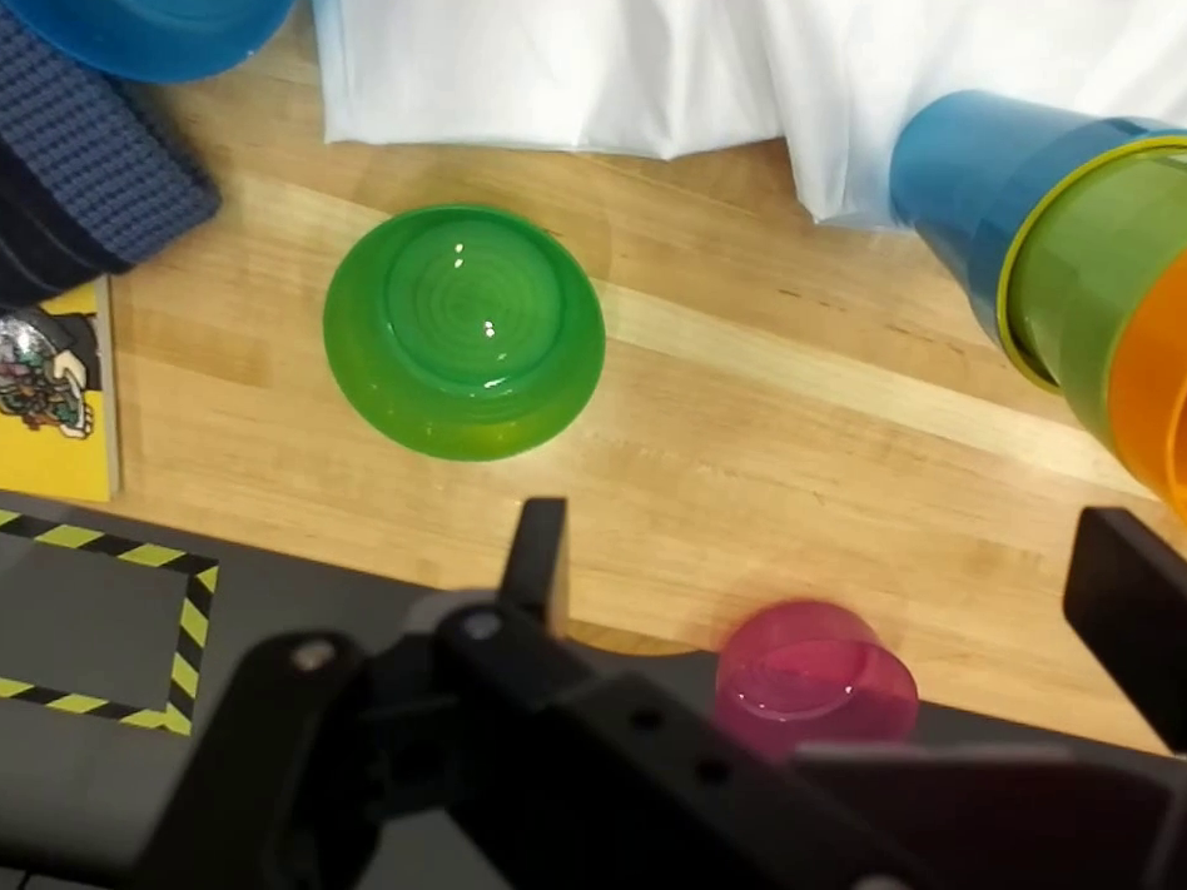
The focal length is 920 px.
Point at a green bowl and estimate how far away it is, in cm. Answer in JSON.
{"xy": [462, 322], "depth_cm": 43.8}
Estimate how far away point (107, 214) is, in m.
0.368
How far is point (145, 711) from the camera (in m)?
1.881
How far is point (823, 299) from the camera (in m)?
0.446
